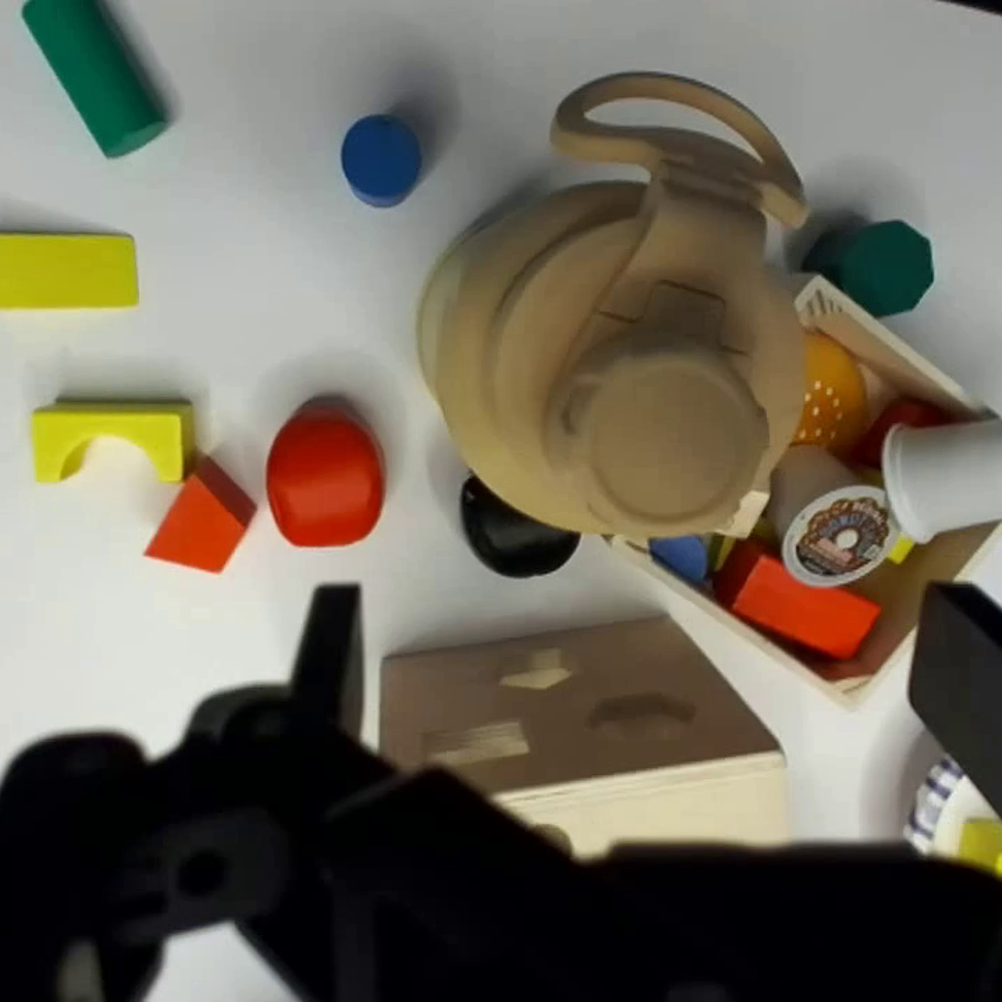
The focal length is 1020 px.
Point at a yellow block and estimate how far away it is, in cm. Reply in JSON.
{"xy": [36, 269], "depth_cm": 41.6}
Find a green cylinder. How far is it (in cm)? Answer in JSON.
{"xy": [110, 92], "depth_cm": 39.5}
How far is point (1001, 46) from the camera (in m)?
0.428
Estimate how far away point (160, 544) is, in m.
0.421
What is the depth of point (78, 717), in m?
0.478
